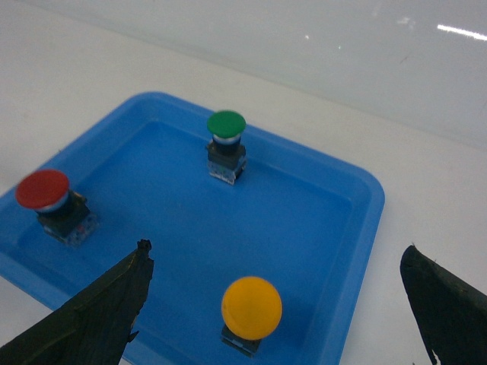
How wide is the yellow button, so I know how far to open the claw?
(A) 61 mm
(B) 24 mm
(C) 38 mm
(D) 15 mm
C
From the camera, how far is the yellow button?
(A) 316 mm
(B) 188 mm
B
